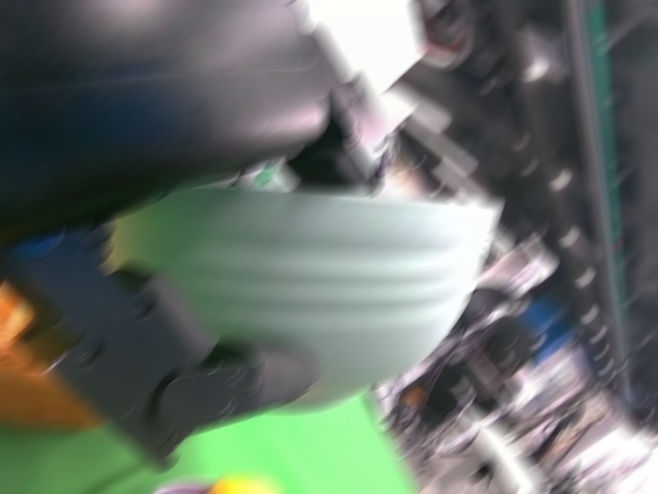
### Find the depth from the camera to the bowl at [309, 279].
Around 14 cm

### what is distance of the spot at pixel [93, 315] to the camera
Around 9 cm

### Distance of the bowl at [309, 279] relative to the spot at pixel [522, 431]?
Around 488 cm

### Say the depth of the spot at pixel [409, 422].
Around 283 cm

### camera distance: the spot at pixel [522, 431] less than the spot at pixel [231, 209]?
No

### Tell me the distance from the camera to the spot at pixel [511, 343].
Around 330 cm

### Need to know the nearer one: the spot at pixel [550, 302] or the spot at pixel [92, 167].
The spot at pixel [92, 167]

